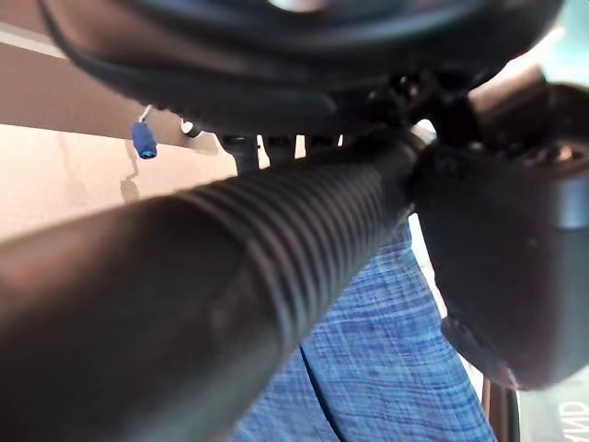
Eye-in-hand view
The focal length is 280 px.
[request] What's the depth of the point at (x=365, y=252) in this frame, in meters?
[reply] Approximately 0.066 meters.
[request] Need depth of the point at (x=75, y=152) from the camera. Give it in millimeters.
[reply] 590 millimeters from the camera.
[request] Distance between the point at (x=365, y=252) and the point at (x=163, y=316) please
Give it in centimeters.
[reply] About 4.5 centimeters, straight-line.
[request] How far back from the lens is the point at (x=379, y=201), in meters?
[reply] Estimated at 0.068 meters.
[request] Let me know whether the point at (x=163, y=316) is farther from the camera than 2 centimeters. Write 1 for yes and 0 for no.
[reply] 1
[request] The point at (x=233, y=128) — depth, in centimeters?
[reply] I'd estimate 6.7 centimeters.
